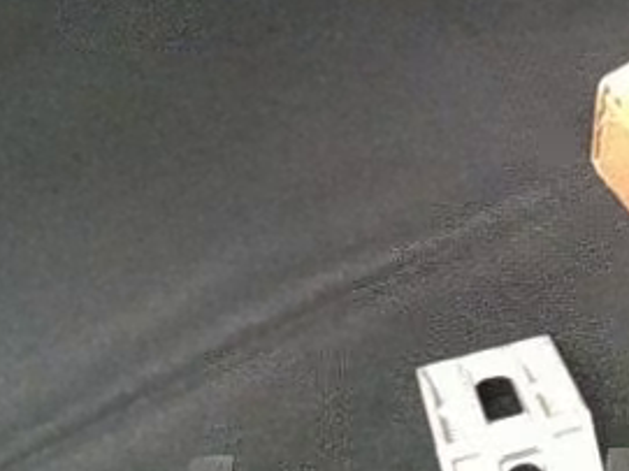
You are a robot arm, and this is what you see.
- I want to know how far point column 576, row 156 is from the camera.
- Roughly 256 millimeters
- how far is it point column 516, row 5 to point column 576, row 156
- Roughly 57 millimeters
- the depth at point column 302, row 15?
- Roughly 294 millimeters
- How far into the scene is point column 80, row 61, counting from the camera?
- Roughly 302 millimeters
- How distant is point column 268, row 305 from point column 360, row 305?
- Roughly 26 millimeters
